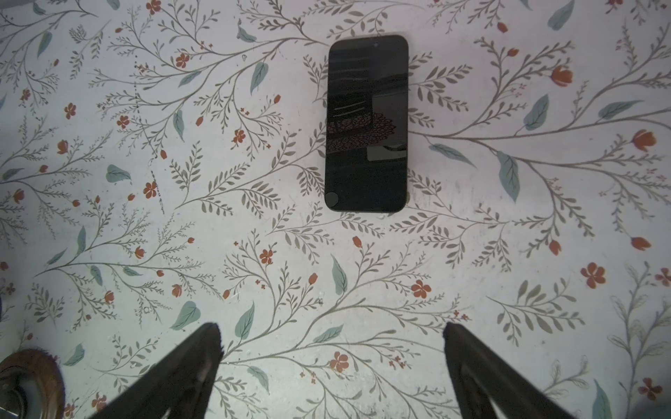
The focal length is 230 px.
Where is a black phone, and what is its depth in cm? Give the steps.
Position in the image: (367, 96)
Edge pixels: (365, 211), (368, 38)
Size in the image = sqrt((368 - 365)^2 + (211 - 38)^2) = 173 px
Physical size ≈ 14.9 cm
Depth = focal length * physical size / size in the image = 230 * 14.9 / 173 = 19.8 cm
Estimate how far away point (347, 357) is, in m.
0.203
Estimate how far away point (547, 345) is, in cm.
18.2
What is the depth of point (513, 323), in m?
0.186
